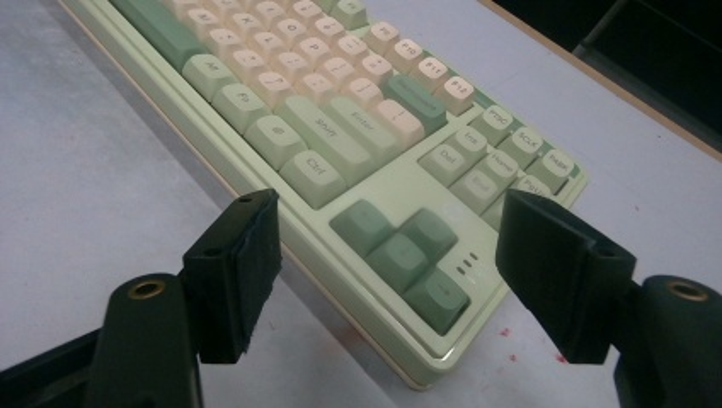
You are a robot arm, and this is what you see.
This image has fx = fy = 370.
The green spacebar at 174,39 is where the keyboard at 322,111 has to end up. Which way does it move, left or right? left
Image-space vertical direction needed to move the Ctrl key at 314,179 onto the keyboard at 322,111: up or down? up
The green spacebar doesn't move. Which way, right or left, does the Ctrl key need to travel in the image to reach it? left
